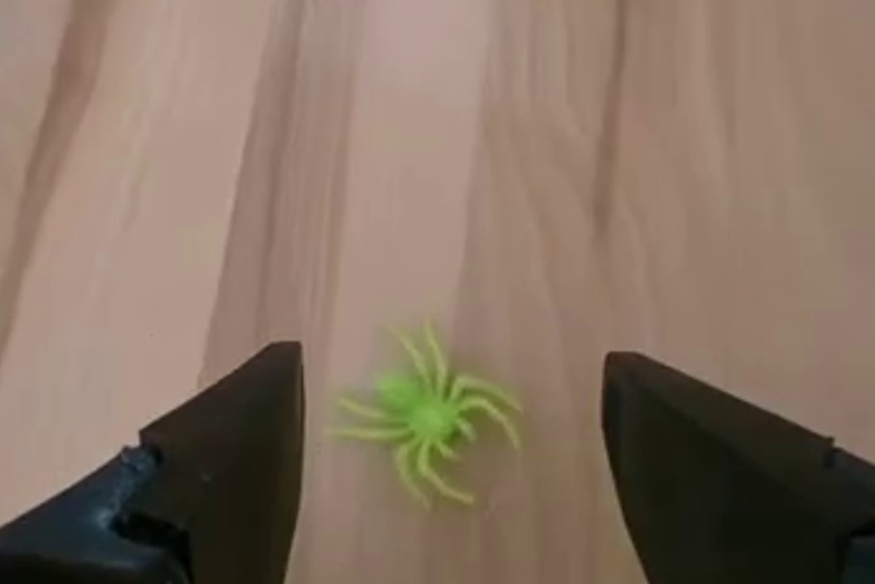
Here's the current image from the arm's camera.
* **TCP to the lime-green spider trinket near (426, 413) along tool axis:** 0.02 meters.
